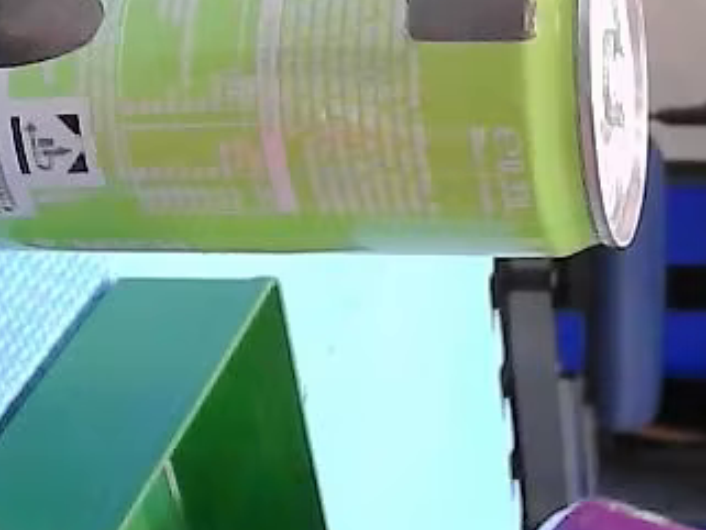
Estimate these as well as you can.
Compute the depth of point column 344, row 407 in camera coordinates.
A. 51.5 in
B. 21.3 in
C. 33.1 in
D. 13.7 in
B. 21.3 in
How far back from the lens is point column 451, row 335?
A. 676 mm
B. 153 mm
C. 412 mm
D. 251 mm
A. 676 mm
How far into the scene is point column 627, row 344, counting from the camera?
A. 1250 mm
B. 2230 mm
B. 2230 mm
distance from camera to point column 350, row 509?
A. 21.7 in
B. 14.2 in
A. 21.7 in
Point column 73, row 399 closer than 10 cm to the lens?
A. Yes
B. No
B. No
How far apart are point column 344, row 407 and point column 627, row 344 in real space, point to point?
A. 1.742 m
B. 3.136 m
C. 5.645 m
A. 1.742 m
